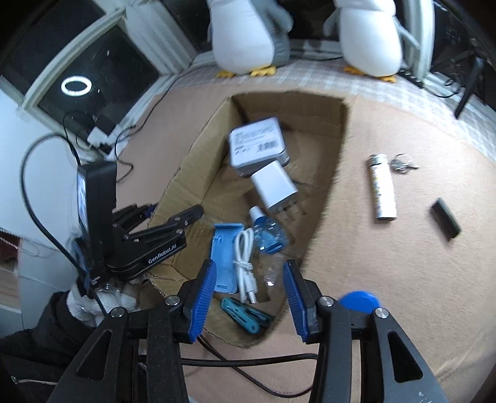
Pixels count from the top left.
Along the camera's viewing axis, the white charger at pixel 278,192 is 0.194 m out.
A gripper closing on the white charger at pixel 278,192 needs an opening of about 0.037 m.
From the lens, the cardboard box at pixel 312,121 is about 0.214 m away.
